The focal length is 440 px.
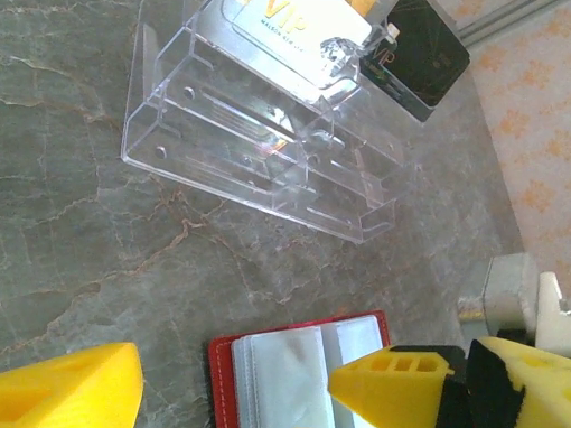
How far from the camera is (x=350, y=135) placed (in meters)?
0.293

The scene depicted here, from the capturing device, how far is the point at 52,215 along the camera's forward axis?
6.99 inches

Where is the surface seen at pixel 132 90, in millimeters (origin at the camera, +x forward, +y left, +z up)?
(224, 78, 63)

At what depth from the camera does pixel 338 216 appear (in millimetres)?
325

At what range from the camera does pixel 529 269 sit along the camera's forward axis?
158 mm

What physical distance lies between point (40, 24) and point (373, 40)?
17.1 cm

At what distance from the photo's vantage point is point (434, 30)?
272mm

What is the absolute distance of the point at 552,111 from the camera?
745 mm

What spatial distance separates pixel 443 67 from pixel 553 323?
0.686 ft

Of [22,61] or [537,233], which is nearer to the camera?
[22,61]

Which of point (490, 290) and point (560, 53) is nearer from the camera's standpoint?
point (490, 290)

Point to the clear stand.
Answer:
(269,154)

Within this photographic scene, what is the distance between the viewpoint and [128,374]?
9.1 cm

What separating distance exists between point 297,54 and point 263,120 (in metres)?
0.043

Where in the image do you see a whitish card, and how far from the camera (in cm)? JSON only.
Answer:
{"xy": [280, 14], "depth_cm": 21.1}

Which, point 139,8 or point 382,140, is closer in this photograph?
point 139,8

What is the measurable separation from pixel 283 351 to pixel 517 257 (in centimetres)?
12.4

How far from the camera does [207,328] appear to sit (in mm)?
217

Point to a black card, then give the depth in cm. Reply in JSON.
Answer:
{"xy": [420, 36], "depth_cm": 26.9}

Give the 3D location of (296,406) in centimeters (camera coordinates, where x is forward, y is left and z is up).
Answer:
(22.7, -0.6, -9.8)
